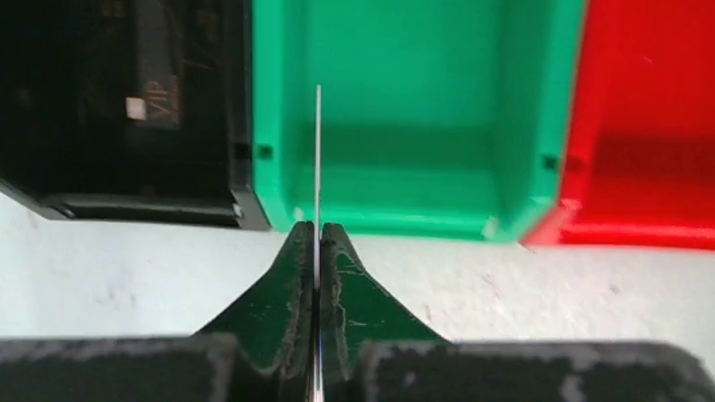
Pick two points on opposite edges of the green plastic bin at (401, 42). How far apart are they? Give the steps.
Actual size ≈ 12.0 cm
Endpoints: (254, 42), (578, 42)
Apparent size = 578 - 254 = 324 px
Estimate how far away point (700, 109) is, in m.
0.29
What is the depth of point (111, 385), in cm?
3.2
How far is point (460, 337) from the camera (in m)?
0.34
